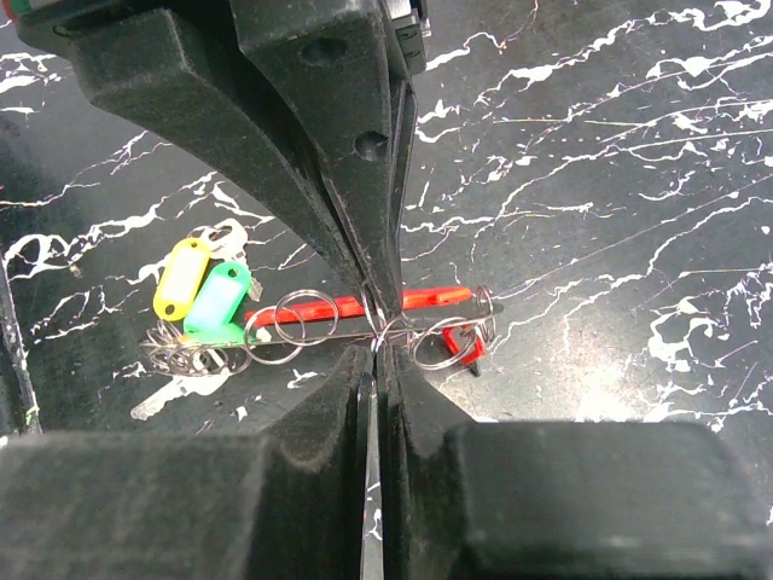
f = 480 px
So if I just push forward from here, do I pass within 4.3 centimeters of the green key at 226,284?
no
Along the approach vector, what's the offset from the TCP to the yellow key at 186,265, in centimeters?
approximately 9.9 centimeters
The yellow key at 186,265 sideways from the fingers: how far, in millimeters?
left: 102 millimeters
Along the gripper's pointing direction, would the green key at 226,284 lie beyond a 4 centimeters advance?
yes
